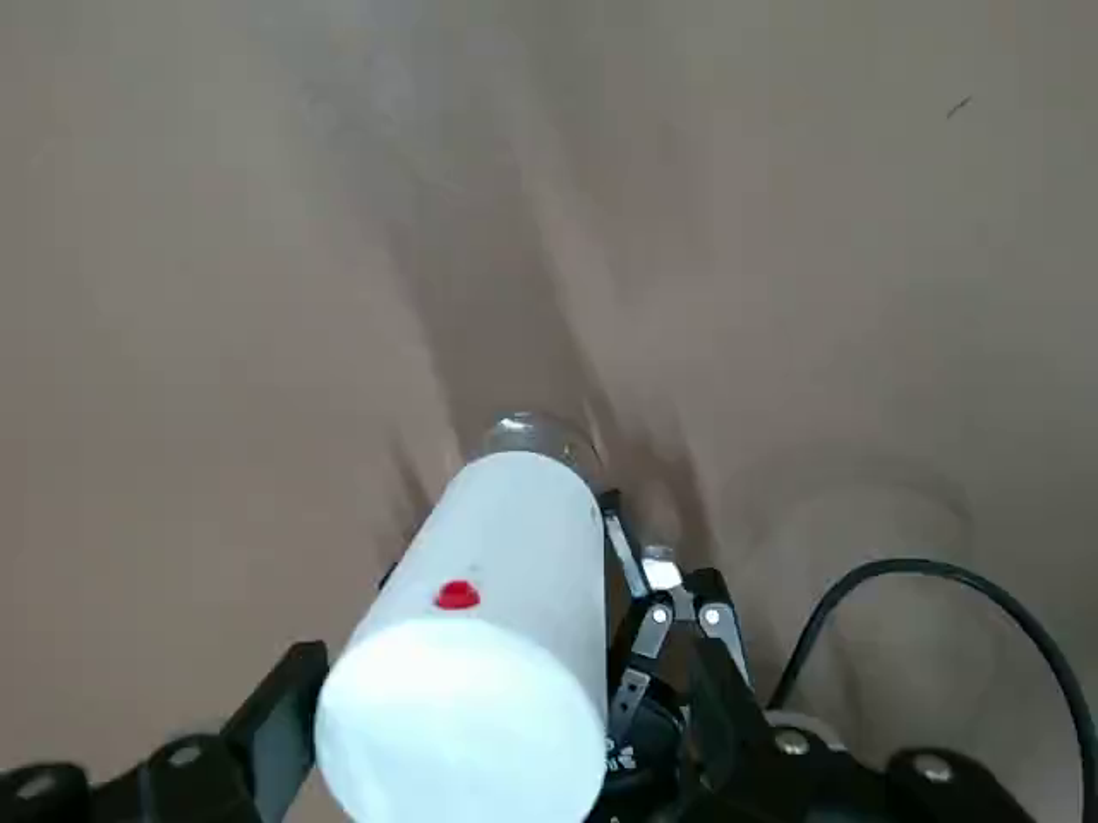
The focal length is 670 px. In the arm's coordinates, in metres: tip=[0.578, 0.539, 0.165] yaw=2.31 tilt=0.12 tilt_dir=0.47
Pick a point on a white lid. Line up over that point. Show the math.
White lid: pixel (498, 635)
Going straight down, the gripper lands at: (514, 646)
Gap right in the image ~ 0.000 m
Gap up in the image ~ 0.022 m
Image right, in the arm's axes = (cos(yaw), sin(yaw)) = (cos(2.31), sin(2.31)) = (-0.674, 0.739)
Image up, in the arm's axes = (-sin(yaw), cos(yaw)) = (-0.739, -0.674)
Move = gap right * image right + gap up * image up = 0.000 * (-0.674, 0.739) + 0.022 * (-0.739, -0.674) = (-0.016, -0.015) m
Target = tip + move = (0.578, 0.539) + (-0.016, -0.015) = (0.562, 0.524) m
Distance to move = sqrt((-0.016)**2 + (-0.015)**2) = 0.022 m
Lined up before moving (within 0.02 m)? 0.022 >= 0.02, so no
